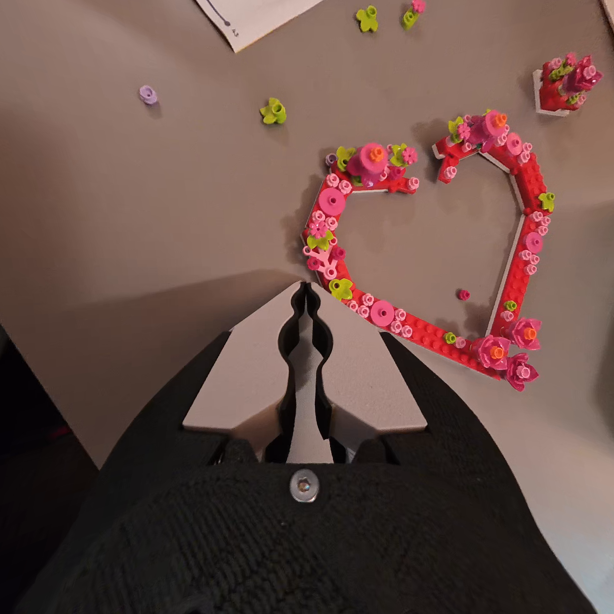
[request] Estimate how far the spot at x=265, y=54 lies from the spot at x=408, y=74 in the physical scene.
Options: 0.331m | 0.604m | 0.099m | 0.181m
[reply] 0.099m
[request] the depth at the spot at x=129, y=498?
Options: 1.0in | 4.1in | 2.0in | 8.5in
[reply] 2.0in
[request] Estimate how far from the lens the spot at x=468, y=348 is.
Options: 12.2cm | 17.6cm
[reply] 17.6cm
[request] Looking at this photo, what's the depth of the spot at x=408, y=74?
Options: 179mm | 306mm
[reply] 179mm
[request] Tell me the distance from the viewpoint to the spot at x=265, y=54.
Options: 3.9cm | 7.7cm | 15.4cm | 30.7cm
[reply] 15.4cm
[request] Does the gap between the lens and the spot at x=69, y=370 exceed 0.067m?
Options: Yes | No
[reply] Yes
